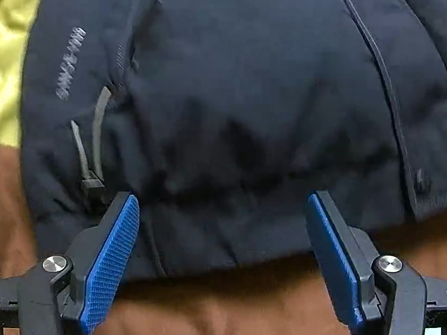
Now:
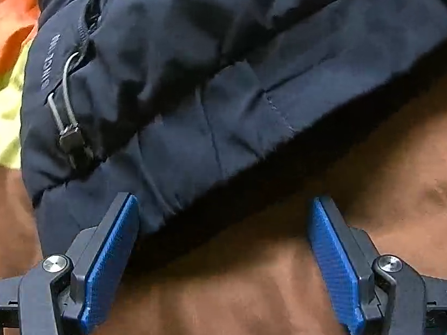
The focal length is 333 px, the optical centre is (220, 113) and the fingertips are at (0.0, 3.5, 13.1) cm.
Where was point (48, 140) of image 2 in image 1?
[68, 175]
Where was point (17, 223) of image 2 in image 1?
[1, 206]
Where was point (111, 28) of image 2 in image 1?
[158, 103]
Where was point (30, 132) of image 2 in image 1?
[45, 153]
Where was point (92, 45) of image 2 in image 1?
[131, 101]
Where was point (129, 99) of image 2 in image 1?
[156, 183]
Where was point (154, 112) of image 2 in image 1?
[171, 199]
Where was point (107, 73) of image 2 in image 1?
[141, 143]
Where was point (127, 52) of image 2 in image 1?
[169, 145]
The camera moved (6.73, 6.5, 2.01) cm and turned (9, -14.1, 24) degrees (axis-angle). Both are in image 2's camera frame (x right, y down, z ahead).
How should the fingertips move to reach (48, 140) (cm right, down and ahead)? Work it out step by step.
In image 1: (68, 175)
Lens distortion: significant, but it mostly cancels in the depth
With the camera's turn undone = (68, 175) rotated by (-9, 14.1, -24) degrees = (199, 264)
Shift in x = 199 - 48 = 151 px
Pixels from centre = 199 - 220 = -21 px
Depth = (focal length * move right - pixels from centre * move ahead) / shift = (333 * 6.73 - (-21) * 2.01) / 151 = (2241.09 - (-42.21)) / 151 = 2283.3 / 151 = 15.1 cm
Right of the camera ≈ -8.6 cm
Down from the camera ≈ 1.4 cm
Offset = (right, down, depth) - fingertips = (-8.6, 1.4, 15.1) - (0.0, 3.5, 13.1) = (-8.6, -2.1, 2.0) cm
Between the fingers? no
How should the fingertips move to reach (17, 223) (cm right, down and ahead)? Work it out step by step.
In image 1: (1, 206)
Lens distortion: significant, but it mostly cancels in the depth
With the camera's turn undone = (1, 206) rotated by (-9, 14.1, -24) degrees = (153, 315)
Shift in x = 153 - 17 = 136 px
Pixels from centre = 153 - 220 = -67 px
Depth = (focal length * move right - pixels from centre * move ahead) / shift = (333 * 6.73 - (-67) * 2.01) / 136 = (2241.09 - (-134.67)) / 136 = 2375.76 / 136 = 17.5 cm
Right of the camera ≈ -13.0 cm
Down from the camera ≈ 7.0 cm
Offset = (right, down, depth) - fingertips = (-13.0, 7.0, 17.5) - (0.0, 3.5, 13.1) = (-13.0, 3.5, 4.4) cm
Between the fingers? no
